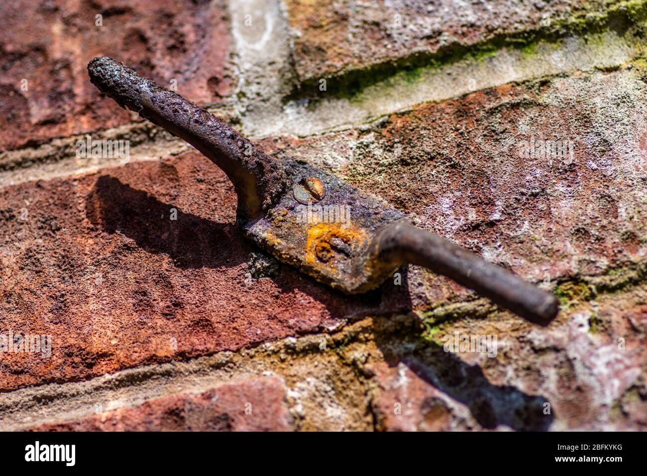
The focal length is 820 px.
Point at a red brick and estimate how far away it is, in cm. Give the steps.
Location: (197, 412)
Edges: (32, 429), (284, 404)
Apparent span = sqrt((284 - 32)^2 + (429 - 404)^2) = 253 px
Actual span: about 8.5 cm
Distance from the camera = focal length * actual span / apparent span = 820 * 8.5 / 253 = 27.5 cm
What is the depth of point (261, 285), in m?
0.294
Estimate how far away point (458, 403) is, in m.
0.263
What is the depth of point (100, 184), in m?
0.327
